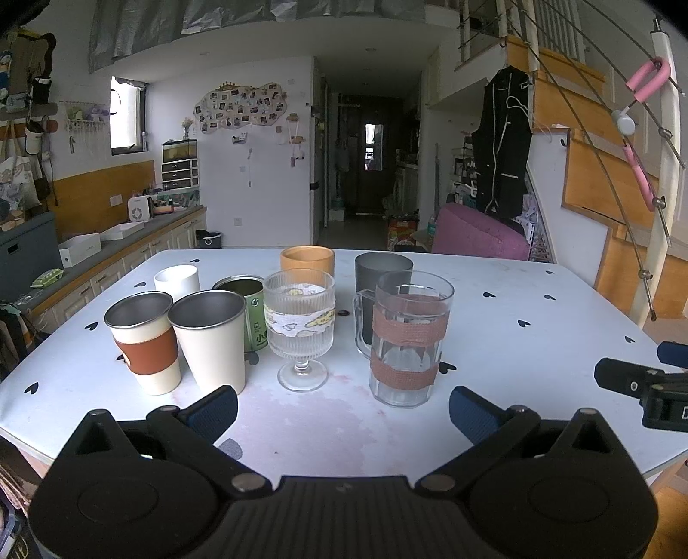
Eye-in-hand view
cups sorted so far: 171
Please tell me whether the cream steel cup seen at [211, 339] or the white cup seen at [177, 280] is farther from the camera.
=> The white cup, by depth.
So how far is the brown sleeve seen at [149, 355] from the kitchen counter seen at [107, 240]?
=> My estimate is 218.6 cm.
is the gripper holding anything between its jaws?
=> no, it's empty
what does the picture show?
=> a bunch of different cups and glasses stand on a white table with little dark hearts on it, with a black gripper in front and a room with stairs behind.
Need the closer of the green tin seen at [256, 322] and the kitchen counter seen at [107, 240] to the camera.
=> The green tin is nearer.
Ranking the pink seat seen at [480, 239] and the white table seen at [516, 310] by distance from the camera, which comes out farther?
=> Looks like the pink seat.
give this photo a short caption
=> assorted cups on a white table
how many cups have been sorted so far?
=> 171 cups have been sorted so far.
